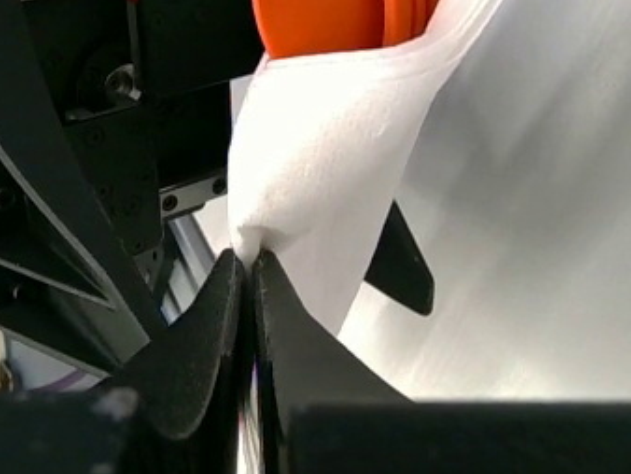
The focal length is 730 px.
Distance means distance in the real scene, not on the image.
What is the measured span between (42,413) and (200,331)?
0.067m

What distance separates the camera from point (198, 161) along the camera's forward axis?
247 millimetres

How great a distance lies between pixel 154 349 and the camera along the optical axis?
93 millimetres

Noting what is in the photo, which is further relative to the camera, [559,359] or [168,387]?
[559,359]

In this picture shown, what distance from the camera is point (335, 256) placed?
136mm

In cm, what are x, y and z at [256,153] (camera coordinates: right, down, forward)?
(-1.0, -1.3, 11.7)

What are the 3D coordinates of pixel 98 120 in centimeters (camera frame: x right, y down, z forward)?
(-6.2, -3.3, 20.3)

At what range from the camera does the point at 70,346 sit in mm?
189

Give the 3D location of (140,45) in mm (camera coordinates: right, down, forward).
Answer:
(-50, -55, 204)

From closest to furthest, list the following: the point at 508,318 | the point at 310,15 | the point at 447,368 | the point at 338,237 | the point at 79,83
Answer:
the point at 310,15
the point at 338,237
the point at 79,83
the point at 508,318
the point at 447,368

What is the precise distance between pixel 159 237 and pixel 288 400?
16.5cm

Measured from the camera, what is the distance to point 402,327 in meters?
0.280

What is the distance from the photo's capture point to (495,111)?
0.770 feet

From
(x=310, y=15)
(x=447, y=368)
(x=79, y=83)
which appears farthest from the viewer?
(x=447, y=368)

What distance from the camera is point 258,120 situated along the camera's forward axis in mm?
115

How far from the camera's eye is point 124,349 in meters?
0.174

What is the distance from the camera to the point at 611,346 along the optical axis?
20.7 cm

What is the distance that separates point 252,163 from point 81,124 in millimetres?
100

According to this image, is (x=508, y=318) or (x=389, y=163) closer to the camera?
(x=389, y=163)

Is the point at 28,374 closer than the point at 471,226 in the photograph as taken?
No

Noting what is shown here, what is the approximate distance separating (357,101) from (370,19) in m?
0.014

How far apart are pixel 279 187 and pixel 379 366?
0.611 ft

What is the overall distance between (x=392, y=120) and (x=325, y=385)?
0.049 meters
